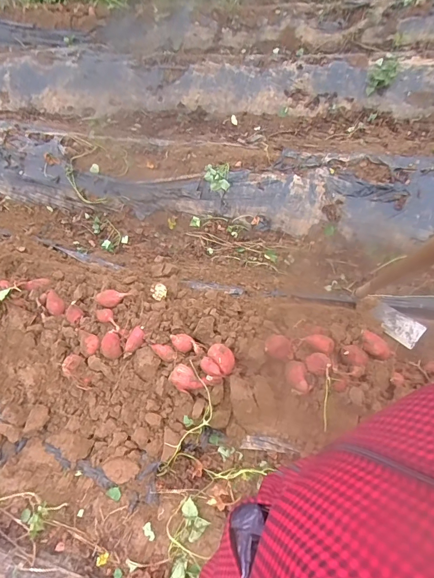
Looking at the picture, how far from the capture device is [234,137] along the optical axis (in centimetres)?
245.7

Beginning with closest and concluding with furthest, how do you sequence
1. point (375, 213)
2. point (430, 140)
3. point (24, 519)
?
point (24, 519) → point (375, 213) → point (430, 140)

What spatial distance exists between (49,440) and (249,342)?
0.879 m

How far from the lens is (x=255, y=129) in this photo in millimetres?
2463

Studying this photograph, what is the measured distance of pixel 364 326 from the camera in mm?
1434

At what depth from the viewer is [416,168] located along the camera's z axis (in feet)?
5.889

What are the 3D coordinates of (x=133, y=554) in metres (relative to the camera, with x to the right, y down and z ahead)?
(-0.274, 0.869, 1.224)

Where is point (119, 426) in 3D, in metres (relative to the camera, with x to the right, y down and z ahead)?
(-0.376, 0.527, 1.439)

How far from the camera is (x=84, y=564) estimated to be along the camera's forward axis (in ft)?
3.996

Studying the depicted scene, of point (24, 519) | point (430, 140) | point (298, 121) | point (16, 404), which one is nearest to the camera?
point (24, 519)

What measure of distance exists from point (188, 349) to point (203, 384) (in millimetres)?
163

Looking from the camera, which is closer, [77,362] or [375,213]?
[77,362]

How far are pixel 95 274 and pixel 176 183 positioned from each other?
678 mm

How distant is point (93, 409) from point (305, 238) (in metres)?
1.261

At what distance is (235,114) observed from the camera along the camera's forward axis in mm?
2585

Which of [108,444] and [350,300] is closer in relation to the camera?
[108,444]

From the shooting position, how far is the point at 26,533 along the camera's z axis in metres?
1.276

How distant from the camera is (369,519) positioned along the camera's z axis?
0.218 metres

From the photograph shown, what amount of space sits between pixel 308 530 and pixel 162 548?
1.226 metres

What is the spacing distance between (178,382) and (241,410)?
245 millimetres

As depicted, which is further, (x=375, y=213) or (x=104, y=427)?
(x=375, y=213)

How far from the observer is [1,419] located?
1.523m

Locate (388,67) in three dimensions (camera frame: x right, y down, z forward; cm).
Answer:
(100.7, -129.8, 219.8)
